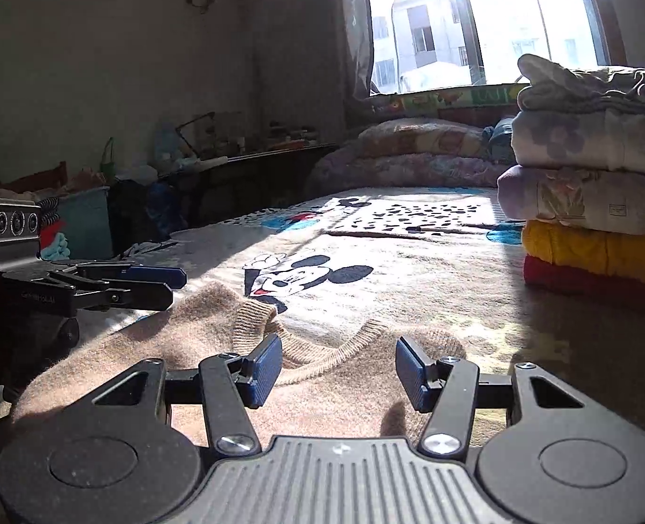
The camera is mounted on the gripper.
<question>Give me the depth of pixel 79,209.
A. 168.4 centimeters
B. 111.3 centimeters</question>
<answer>B. 111.3 centimeters</answer>
<question>Depth to pixel 640,237, please.
A. 13.6 centimeters
B. 21.9 centimeters
C. 8.5 centimeters
D. 35.1 centimeters</question>
<answer>B. 21.9 centimeters</answer>
<question>Which is nearer to us in this shot, pixel 308,248 or pixel 151,21?
A. pixel 151,21
B. pixel 308,248</question>
<answer>B. pixel 308,248</answer>
<question>How far is pixel 197,79 from me, looking through this camera?
A. 185.8 centimeters
B. 367.2 centimeters</question>
<answer>A. 185.8 centimeters</answer>
<question>Distance of pixel 321,290 from the lens?
A. 43.1 centimeters
B. 24.8 centimeters</question>
<answer>A. 43.1 centimeters</answer>
<question>Estimate the distance between the camera and pixel 128,278.
A. 27.2 centimeters
B. 17.0 centimeters</question>
<answer>A. 27.2 centimeters</answer>
